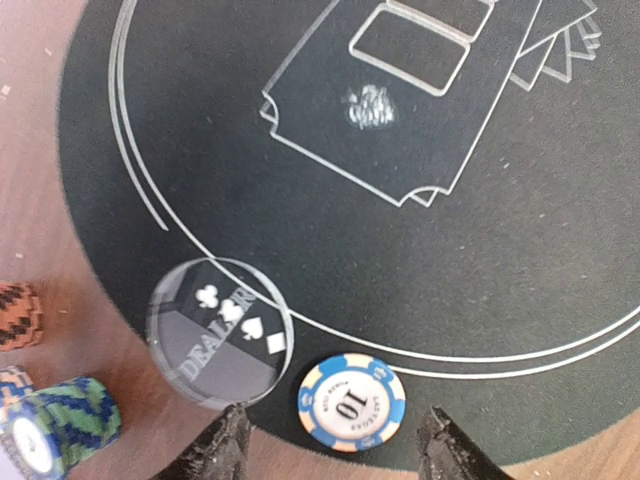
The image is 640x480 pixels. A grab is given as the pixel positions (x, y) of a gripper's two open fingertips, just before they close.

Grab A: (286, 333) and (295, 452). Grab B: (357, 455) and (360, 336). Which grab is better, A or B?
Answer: B

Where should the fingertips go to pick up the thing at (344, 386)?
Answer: [[319, 448], [390, 343]]

